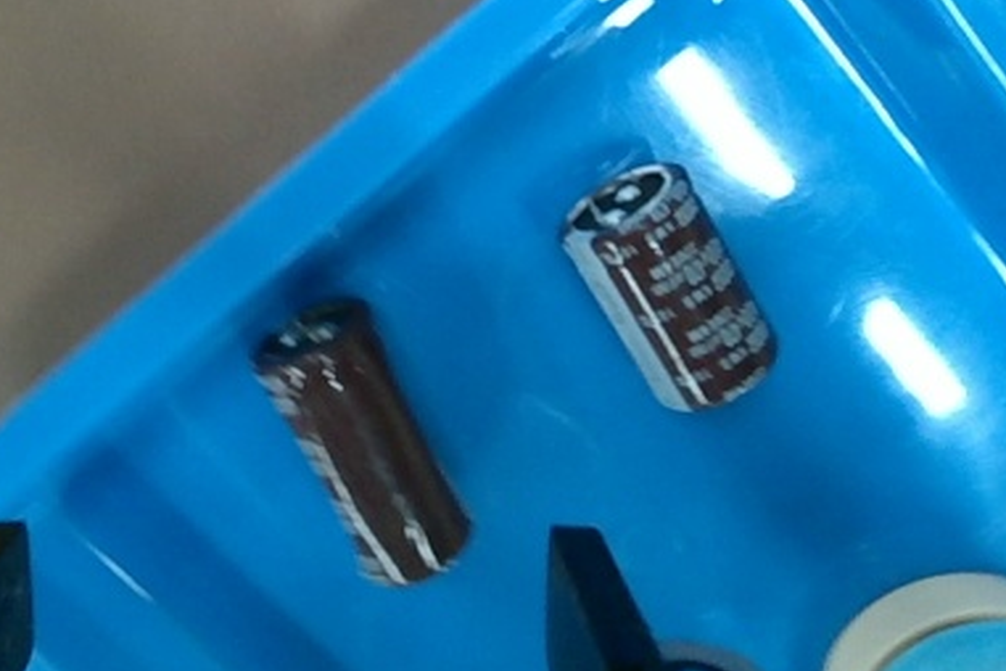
Question: The dark brown cylindrical capacitor at pixel (323,365), length end to end? (in metres) Just the number.
Answer: 0.065

Question: Width across the dark brown cylindrical capacitor at pixel (323,365), please. (in metres) Just the number.
Answer: 0.024

Question: For this image, determine the depth of the dark brown cylindrical capacitor at pixel (323,365). (in metres) Just the number.
Answer: 0.215

